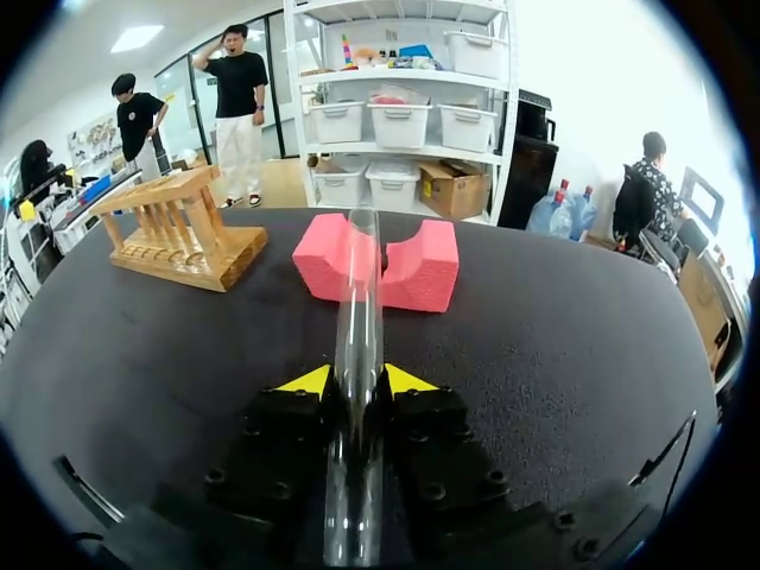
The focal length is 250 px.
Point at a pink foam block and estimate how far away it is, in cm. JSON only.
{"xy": [423, 264], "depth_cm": 12.4}
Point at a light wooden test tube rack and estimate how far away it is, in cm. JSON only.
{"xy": [207, 254], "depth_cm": 15.9}
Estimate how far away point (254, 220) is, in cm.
24.4
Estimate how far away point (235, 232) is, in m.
0.201
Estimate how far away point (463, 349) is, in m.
0.125
